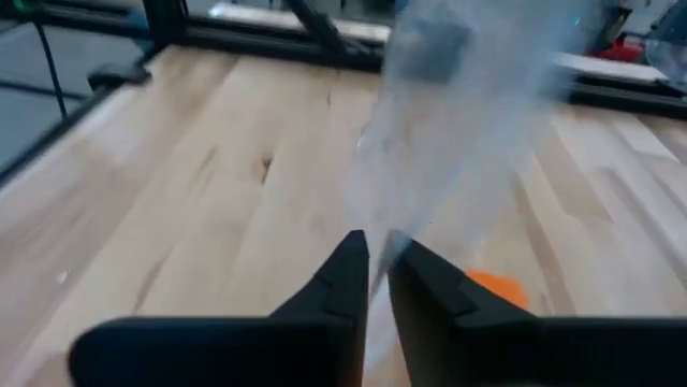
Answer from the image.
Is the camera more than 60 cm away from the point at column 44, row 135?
no
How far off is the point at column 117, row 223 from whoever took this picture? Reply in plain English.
The camera sees the point at column 117, row 223 at a depth of 9.6 in.
